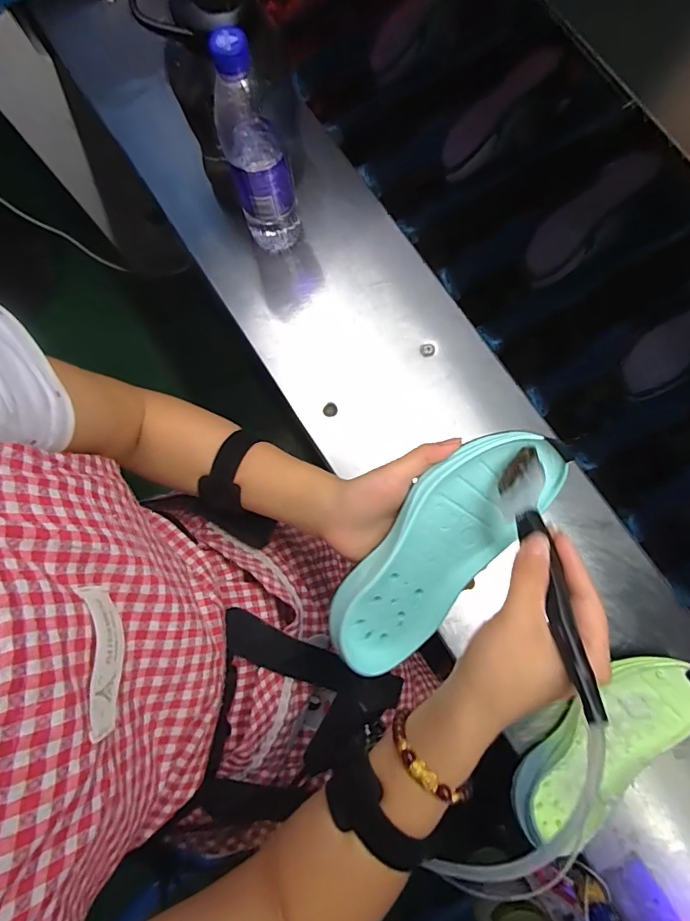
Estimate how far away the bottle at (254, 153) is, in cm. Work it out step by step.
Endpoints: (213, 31), (286, 250)
True size ≈ 23.9 cm
Apparent size = √((286 - 213)² + (250 - 31)²) = 231 px
Focal length ≈ 470 px
Depth = focal length · true size / apparent size = 470 · 23.9 / 231 = 48.6 cm
